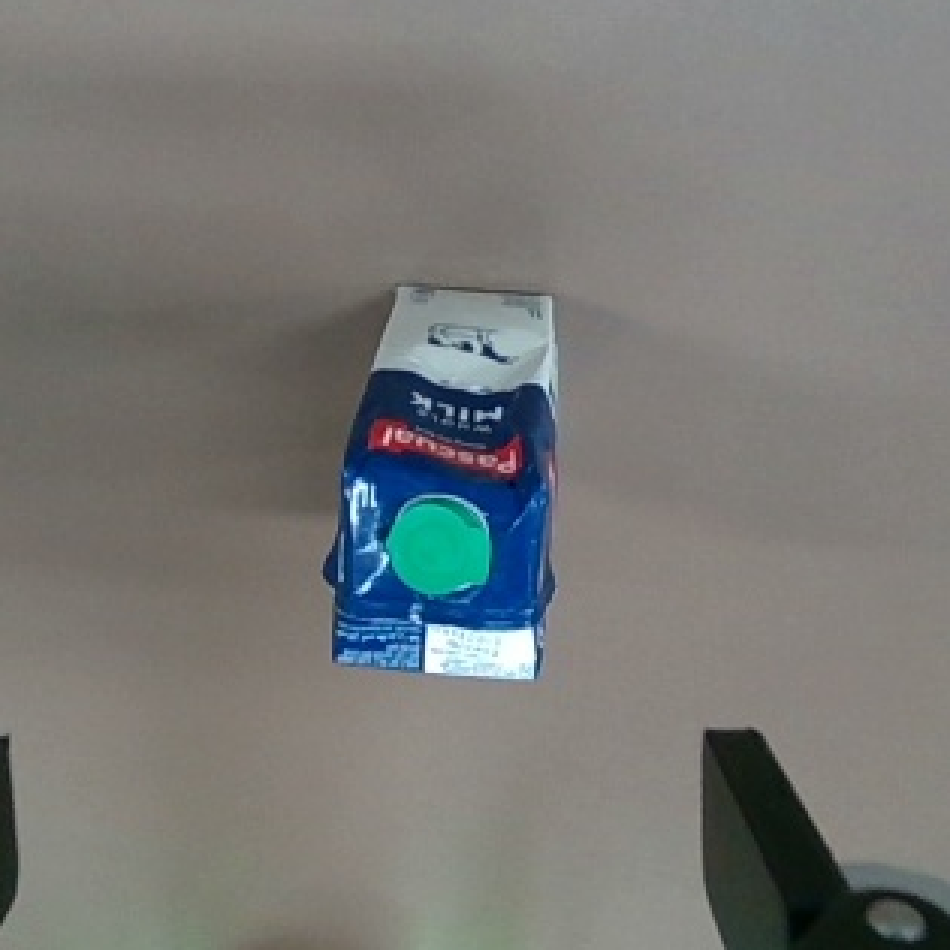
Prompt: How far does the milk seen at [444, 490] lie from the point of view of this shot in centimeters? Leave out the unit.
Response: 38.9

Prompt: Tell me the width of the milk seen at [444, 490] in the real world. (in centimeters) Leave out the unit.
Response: 7.1

